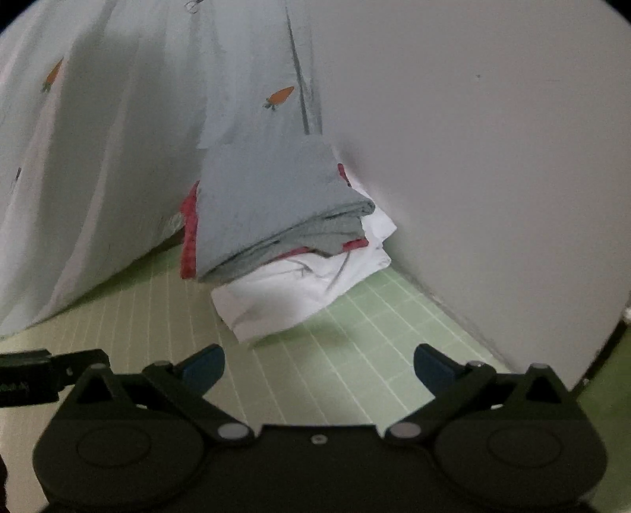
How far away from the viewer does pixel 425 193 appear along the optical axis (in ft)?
1.070

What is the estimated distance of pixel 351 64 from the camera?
33.9 cm

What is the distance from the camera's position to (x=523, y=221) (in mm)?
214

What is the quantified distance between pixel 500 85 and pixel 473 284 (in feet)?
0.710

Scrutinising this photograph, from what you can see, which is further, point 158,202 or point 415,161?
point 158,202

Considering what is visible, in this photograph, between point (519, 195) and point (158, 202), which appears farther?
point (158, 202)

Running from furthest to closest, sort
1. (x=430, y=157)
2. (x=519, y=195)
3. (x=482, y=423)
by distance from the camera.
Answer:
(x=430, y=157) > (x=519, y=195) > (x=482, y=423)

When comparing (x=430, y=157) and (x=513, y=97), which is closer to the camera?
(x=513, y=97)

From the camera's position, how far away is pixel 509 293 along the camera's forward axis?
257 mm

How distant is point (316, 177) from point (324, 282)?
13.2 cm

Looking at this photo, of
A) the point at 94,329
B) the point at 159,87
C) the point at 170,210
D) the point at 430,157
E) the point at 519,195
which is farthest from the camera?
the point at 170,210

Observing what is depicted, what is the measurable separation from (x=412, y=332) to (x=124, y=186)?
1.678 ft

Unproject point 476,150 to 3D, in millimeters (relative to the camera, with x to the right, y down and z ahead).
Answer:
(147, -119, 234)

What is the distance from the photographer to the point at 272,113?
47.8 centimetres

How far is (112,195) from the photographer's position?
1.314 feet

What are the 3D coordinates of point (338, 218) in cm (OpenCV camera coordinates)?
(1.8, -6.4, 32.4)

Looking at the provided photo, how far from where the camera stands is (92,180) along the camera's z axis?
1.201ft

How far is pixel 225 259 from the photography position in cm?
30.6

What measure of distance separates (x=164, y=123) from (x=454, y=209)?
0.461 m

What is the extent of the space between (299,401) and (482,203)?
274mm

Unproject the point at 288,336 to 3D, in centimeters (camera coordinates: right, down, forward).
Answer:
(-4.2, 7.6, 35.8)

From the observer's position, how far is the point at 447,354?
30.7cm

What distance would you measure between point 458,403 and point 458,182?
0.880 ft
